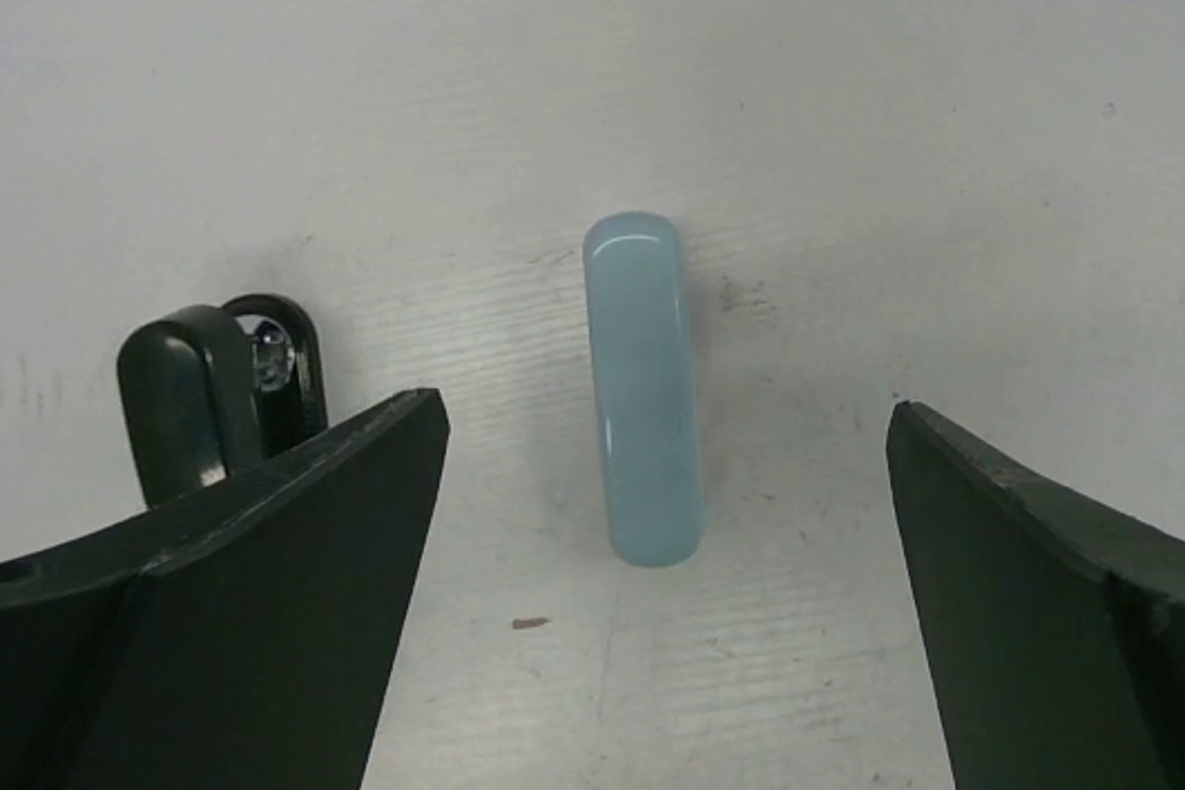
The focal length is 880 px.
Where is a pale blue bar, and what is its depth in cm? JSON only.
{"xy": [639, 329], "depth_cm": 24.7}
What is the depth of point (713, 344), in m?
0.295
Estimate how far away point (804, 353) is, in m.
0.295
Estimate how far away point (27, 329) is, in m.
0.294
